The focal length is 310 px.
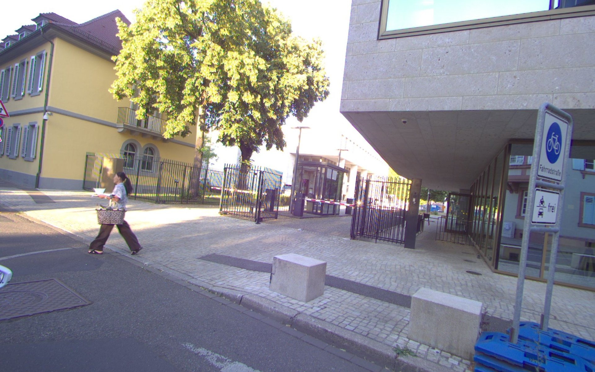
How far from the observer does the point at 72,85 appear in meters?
16.6

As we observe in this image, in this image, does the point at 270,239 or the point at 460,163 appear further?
the point at 460,163

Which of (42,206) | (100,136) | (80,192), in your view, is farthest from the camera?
(100,136)

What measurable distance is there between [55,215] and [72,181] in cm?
938

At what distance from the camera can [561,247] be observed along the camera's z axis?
10.1 feet

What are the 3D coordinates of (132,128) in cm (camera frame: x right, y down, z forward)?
(-1046, -399, 1923)

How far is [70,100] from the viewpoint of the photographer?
16.6 metres

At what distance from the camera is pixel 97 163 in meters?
18.2

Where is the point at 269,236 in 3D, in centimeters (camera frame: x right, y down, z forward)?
(-90, 124, 942)

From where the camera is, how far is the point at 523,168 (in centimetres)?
1907

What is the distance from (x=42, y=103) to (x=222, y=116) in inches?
389

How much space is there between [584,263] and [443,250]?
14.5 feet

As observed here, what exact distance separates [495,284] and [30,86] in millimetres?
23404

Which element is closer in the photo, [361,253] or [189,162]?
[361,253]

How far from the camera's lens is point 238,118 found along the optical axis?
19114 millimetres

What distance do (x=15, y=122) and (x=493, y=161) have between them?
25.6m

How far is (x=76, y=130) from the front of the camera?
55.6ft

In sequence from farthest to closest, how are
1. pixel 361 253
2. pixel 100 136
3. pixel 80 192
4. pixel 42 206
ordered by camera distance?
pixel 100 136 → pixel 80 192 → pixel 42 206 → pixel 361 253

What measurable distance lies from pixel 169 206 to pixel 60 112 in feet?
26.8

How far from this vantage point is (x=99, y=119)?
18.0 metres

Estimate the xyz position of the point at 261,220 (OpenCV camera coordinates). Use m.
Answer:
(-1.53, 1.03, 12.44)

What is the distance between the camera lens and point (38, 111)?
16.3 metres
